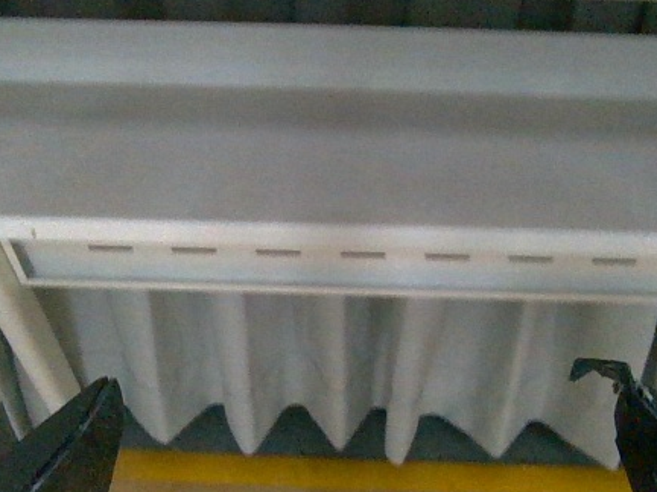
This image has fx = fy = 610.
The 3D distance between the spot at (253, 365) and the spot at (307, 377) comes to 0.078 m.
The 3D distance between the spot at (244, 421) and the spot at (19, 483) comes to 0.766 m.
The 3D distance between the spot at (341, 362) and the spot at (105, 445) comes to 0.881 m.
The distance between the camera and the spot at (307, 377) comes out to 0.838 m.
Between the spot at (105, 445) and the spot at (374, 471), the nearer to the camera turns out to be the spot at (105, 445).
